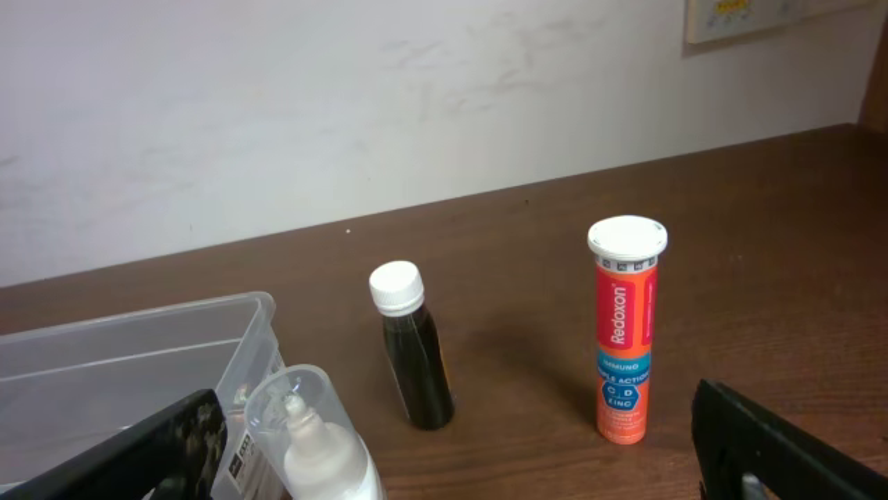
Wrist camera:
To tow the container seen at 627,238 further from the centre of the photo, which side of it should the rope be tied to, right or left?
Right
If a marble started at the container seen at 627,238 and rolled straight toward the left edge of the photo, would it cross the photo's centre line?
Yes
